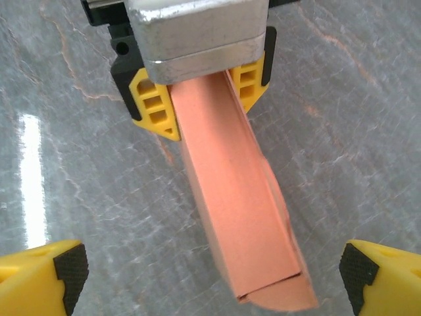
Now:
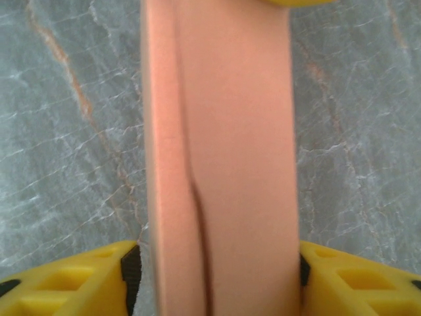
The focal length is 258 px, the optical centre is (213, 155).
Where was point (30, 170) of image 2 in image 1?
[144, 200]
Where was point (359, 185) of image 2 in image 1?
[368, 183]
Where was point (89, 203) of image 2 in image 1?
[180, 217]
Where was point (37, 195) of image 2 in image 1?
[149, 215]
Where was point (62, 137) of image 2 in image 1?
[159, 178]
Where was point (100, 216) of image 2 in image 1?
[188, 225]
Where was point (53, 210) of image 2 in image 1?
[159, 224]
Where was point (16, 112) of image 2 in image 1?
[133, 167]
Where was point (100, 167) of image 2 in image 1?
[183, 193]
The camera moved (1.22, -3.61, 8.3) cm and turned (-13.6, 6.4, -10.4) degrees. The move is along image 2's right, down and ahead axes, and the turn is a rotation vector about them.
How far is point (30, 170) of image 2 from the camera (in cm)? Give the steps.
Match in image 1: (144, 200)
Lens distortion: small
Without the rotation = (144, 200) rotated by (13.6, -6.4, 10.4) degrees = (111, 123)
Disparity in x = 111 − 30 = 81 px
Pixels from centre = 111 − 213 = -102 px
Depth = (focal length × move right − pixels from centre × move ahead) / disparity = (258 × 1.22 − (-102) × 8.3) / 81 = (314.76 − (-846.6)) / 81 = 1161.36 / 81 = 14.3 cm
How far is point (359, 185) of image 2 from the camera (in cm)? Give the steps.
Match in image 1: (368, 183)
Lens distortion: small
Without the rotation = (368, 183) rotated by (13.6, -6.4, 10.4) degrees = (328, 145)
Disparity in y = 145 − 185 = -40 px
Pixels from centre = 145 − 155 = -10 px
Depth = (focal length × move down − pixels from centre × move ahead) / disparity = (258 × (-3.61) − (-10) × 8.3) / (-40) = (-931.38 − (-83)) / (-40) = -848.38 / (-40) = 21.2 cm
